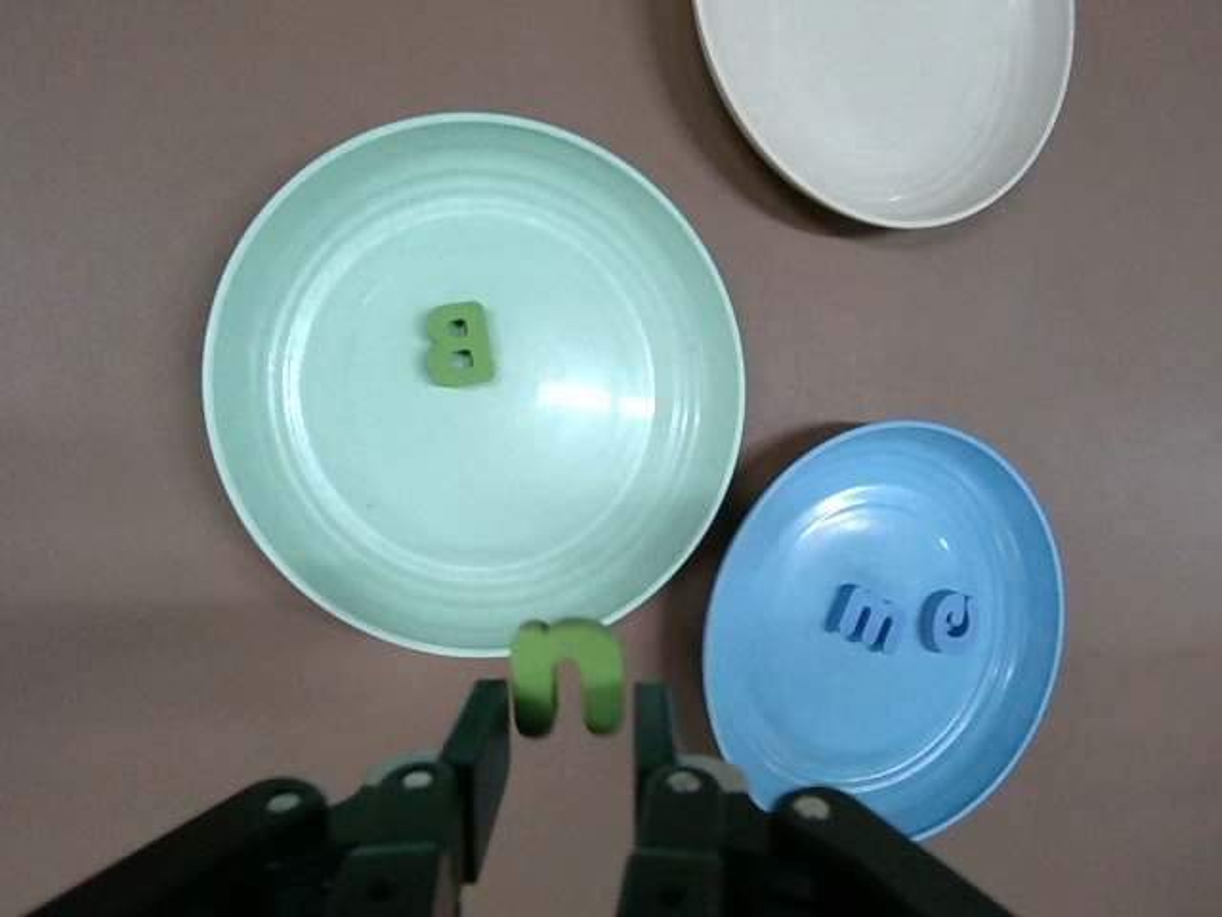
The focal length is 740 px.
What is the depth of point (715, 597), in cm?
30.0
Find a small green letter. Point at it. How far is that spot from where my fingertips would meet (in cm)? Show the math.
Where the fingertips would meet: pixel (570, 746), depth ≈ 16.4 cm
Small green letter: pixel (461, 354), depth ≈ 28.0 cm
Forward = object depth - fingertip depth = 28.0 - 16.4 = 11.6 cm
Right of the fingertips ≈ -4.9 cm
Down from the fingertips ≈ -10.5 cm
Distance = √(forward² + right² + down²) = √(11.6² + (-4.9)² + (-10.5)²) = 16.4 cm
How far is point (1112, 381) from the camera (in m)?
0.395
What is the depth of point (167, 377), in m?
0.259
